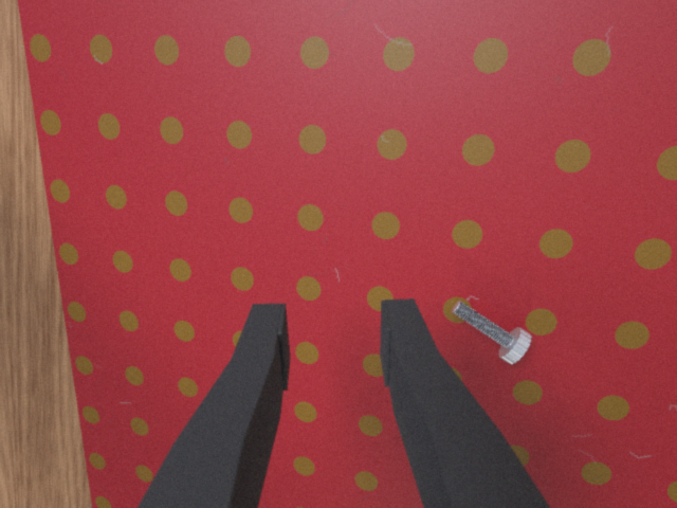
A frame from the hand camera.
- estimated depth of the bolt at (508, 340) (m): 0.186
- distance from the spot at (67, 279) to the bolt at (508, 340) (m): 0.223
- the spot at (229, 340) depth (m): 0.234
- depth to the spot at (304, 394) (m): 0.231
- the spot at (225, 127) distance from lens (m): 0.202
